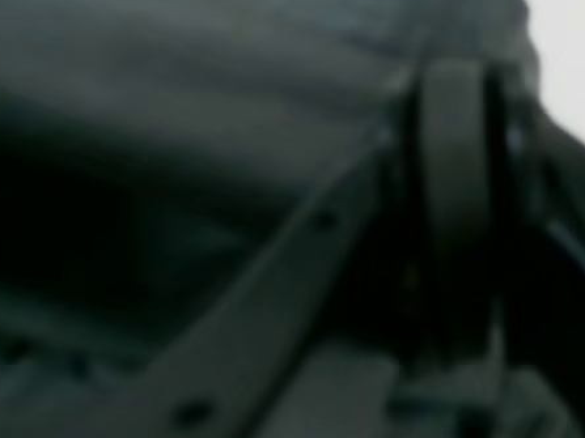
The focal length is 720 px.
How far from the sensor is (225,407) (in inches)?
2.46

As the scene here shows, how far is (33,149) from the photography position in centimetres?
20.3

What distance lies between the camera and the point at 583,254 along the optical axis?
0.077 meters

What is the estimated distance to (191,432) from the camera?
60mm

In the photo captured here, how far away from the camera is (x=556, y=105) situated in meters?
0.229

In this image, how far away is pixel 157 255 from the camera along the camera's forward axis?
209 mm

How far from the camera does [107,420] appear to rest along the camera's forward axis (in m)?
0.063

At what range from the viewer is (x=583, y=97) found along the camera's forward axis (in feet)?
0.751

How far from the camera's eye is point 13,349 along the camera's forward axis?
0.700 ft
